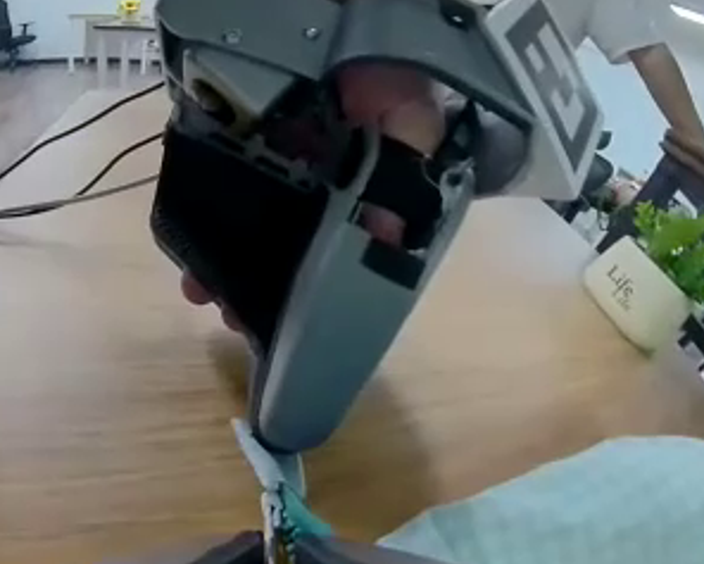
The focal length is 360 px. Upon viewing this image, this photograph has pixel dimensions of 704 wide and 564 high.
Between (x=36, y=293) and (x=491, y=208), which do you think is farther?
(x=491, y=208)

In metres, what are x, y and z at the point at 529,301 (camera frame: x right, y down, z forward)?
(0.158, 0.013, 0.314)

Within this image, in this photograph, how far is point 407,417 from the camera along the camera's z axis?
15.9 centimetres

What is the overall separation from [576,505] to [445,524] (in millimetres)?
87

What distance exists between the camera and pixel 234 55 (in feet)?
0.360

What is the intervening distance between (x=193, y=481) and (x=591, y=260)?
0.615m

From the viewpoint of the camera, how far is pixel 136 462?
0.098 metres

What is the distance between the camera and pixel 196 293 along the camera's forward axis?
0.136m

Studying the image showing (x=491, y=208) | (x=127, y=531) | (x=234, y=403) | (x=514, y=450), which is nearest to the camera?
(x=127, y=531)

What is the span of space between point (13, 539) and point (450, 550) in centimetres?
15.5

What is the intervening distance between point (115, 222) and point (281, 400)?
0.554ft

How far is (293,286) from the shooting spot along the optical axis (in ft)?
0.402

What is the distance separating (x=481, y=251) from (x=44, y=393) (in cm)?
36.2

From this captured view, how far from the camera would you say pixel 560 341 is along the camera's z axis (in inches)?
11.10

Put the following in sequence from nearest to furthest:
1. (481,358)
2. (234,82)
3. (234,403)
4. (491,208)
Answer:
1. (234,82)
2. (234,403)
3. (481,358)
4. (491,208)

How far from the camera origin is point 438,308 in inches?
9.64

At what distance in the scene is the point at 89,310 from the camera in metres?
0.139

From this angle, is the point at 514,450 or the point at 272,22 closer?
the point at 272,22

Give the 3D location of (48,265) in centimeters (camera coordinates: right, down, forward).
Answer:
(-15.7, -1.6, 15.0)

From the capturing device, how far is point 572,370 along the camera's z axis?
256mm

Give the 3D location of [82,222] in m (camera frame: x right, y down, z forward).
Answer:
(-0.164, -0.044, 0.186)

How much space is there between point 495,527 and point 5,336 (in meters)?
0.229

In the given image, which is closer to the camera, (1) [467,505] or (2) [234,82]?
(2) [234,82]
